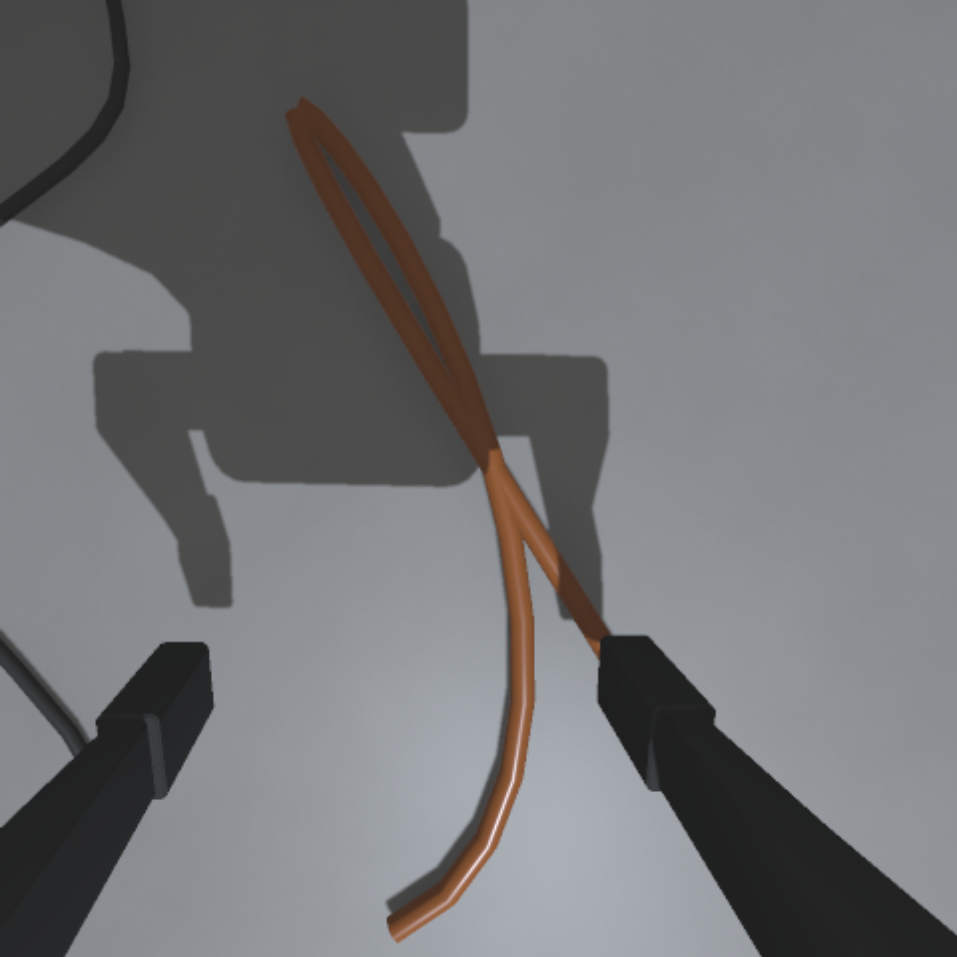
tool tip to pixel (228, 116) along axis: 5.3 cm
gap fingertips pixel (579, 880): 8.0 cm
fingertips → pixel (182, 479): 7.8 cm
